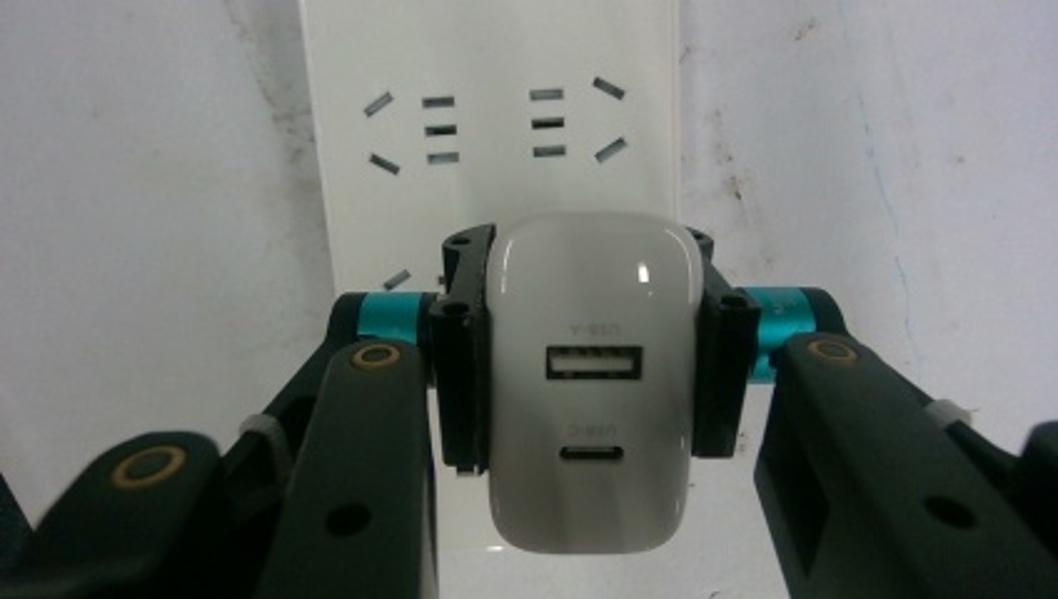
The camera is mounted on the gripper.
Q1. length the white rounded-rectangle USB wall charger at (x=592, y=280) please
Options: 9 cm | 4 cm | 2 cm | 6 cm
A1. 6 cm

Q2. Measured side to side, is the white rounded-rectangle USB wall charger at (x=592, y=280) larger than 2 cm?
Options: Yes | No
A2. Yes

